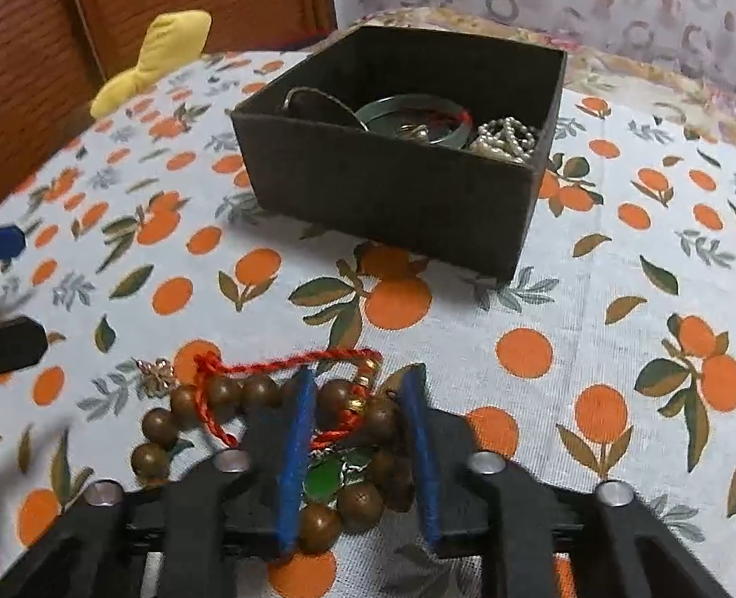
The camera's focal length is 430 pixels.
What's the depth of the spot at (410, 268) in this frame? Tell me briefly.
0.178 meters or so.
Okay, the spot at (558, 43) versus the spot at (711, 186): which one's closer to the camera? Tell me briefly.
Closer: the spot at (711, 186)
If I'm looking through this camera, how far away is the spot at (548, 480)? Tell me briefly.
It's about 0.118 meters away.
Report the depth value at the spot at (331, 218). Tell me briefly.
Roughly 0.191 meters from the viewpoint.
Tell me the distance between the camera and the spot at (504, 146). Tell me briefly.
Looks like 0.206 meters.
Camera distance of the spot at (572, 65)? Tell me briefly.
Close to 0.941 meters.
